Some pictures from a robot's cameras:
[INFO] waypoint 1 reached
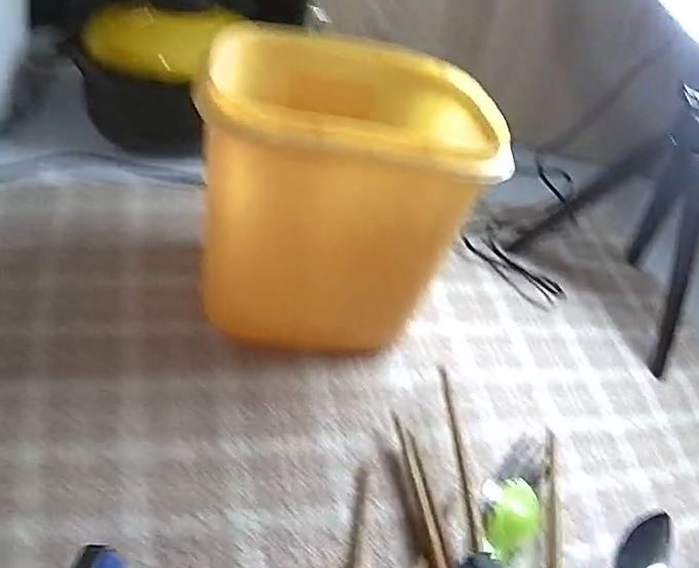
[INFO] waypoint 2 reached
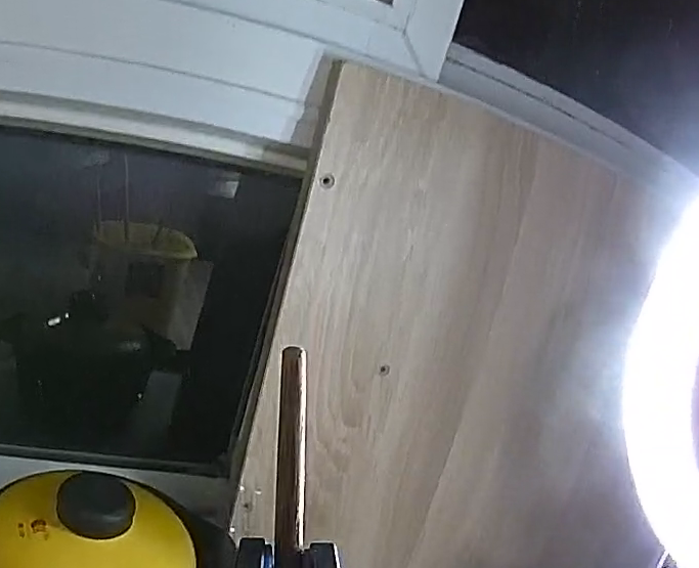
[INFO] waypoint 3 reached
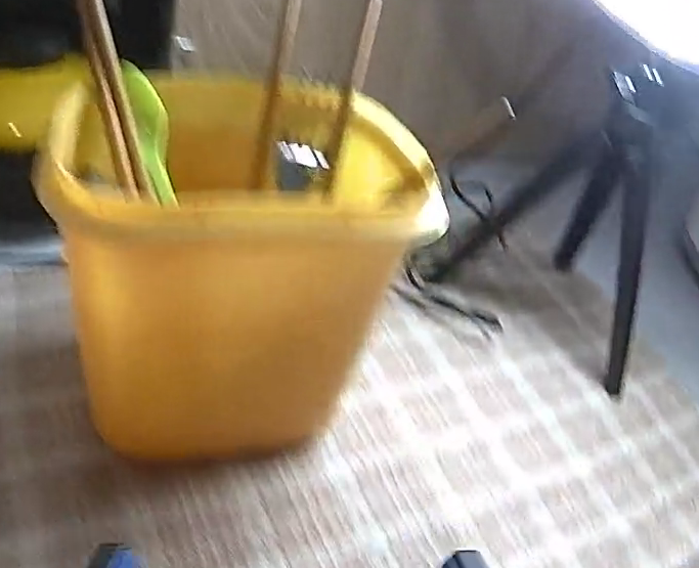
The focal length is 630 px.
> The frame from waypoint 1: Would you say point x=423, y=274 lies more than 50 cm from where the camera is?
no
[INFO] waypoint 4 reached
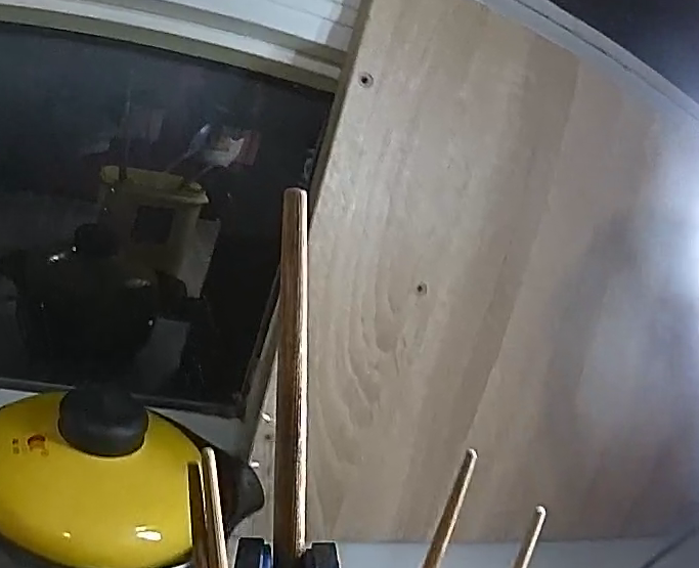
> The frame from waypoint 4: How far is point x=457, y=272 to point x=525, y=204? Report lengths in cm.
7.4 cm
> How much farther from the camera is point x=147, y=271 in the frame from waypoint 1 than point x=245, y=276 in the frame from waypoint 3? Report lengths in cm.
16.0 cm
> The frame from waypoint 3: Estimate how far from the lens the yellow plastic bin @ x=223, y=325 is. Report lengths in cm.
21.8 cm
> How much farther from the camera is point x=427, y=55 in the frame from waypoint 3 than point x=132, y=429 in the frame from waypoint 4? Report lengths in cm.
24.5 cm
